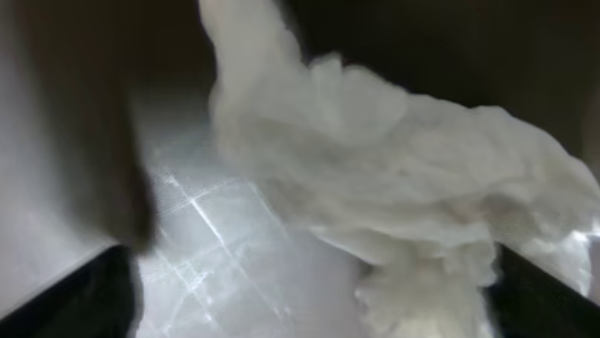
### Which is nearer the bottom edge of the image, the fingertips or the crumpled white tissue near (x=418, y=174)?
The fingertips.

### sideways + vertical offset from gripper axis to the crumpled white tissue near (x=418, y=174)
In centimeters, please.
Right: 2.3 cm; up: 2.1 cm.

